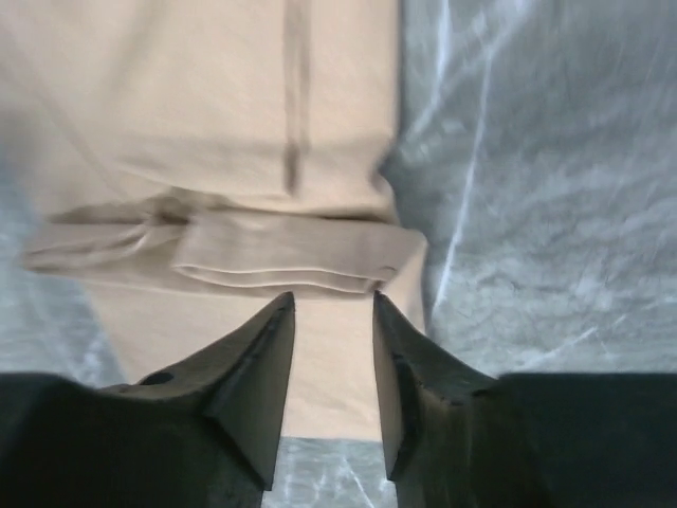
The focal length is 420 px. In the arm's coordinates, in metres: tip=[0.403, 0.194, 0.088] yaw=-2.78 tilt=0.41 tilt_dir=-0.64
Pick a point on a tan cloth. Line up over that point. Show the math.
Tan cloth: at (196, 143)
Spot straight below the gripper: (363, 232)
Gap right in the picture: about -0.094 m
Gap up in the picture: about 0.031 m
Picture right, in the arm's axes = (cos(yaw), sin(yaw)) = (cos(-2.78), sin(-2.78)) = (-0.935, -0.354)
Picture up, in the arm's axes = (-sin(yaw), cos(yaw)) = (0.354, -0.935)
Move = gap right * picture right + gap up * picture up = -0.094 * (-0.935, -0.354) + 0.031 * (0.354, -0.935) = (0.099, 0.004) m
New position = tip + move = (0.403, 0.194) + (0.099, 0.004) = (0.502, 0.198) m
Length of the move = sqrt(0.099^2 + 0.004^2) = 0.099 m
Lined up before the move (within 0.02 m)? 0.099 >= 0.02, so no
